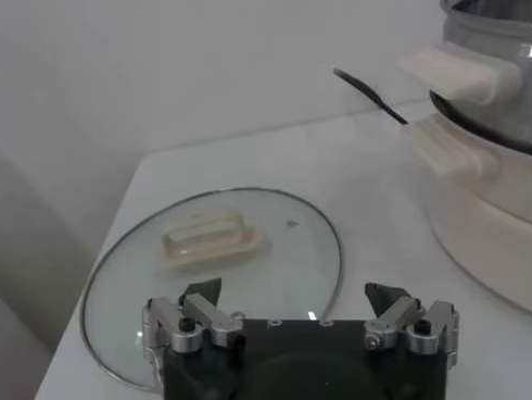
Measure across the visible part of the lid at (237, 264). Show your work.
Physical size ≈ 28.2 cm
Edges: (82, 330), (331, 226)
Size in the image = √((331 - 82)² + (330 - 226)²) = 270 px
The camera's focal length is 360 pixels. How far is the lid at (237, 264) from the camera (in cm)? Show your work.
Depth = focal length · physical size / size in the image = 360 · 28.2 / 270 = 37.6 cm
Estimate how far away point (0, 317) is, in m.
0.61
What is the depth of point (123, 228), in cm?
47.4
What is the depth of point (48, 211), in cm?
69.0
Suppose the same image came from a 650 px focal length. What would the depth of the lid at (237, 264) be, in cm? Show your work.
Depth = focal length · physical size / size in the image = 650 · 28.2 / 270 = 67.9 cm
